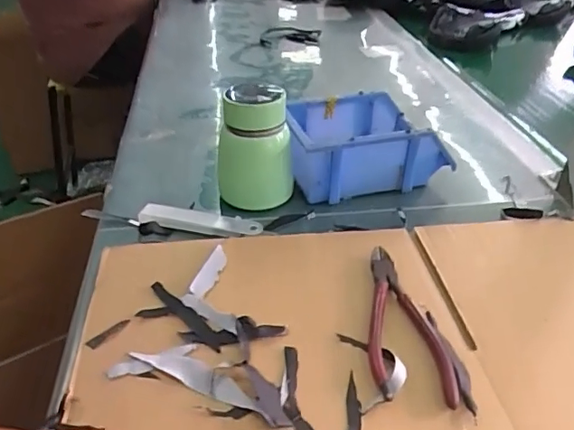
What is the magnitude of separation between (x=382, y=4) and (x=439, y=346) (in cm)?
102.7

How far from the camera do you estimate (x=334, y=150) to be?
527 mm

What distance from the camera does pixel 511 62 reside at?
121.6 centimetres

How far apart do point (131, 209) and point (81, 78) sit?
1.07 m

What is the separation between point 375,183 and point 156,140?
0.30 m

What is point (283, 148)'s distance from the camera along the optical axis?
0.53m

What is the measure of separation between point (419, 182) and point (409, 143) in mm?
62

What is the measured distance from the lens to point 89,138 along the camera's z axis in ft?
5.45

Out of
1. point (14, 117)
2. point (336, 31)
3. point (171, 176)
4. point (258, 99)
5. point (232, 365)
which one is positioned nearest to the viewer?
point (232, 365)

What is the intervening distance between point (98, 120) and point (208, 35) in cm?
66.8

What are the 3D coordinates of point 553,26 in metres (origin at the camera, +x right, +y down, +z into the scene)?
(0.601, -0.425, 1.188)

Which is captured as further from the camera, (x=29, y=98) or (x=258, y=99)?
(x=29, y=98)

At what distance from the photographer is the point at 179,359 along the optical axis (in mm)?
375

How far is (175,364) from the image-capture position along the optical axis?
37.1 centimetres

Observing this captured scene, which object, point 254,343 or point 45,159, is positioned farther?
point 45,159

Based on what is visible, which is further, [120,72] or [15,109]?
[15,109]

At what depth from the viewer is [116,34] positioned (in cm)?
139.3

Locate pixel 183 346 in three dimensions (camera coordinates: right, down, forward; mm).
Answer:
(-77, 99, 384)

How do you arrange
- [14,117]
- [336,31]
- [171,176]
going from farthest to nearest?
[14,117], [336,31], [171,176]

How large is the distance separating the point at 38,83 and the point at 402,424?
1.63m

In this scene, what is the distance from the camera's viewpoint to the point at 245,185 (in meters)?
0.56

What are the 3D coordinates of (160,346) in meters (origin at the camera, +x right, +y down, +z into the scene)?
(-0.096, 0.099, 0.387)

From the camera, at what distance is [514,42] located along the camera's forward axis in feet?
3.77
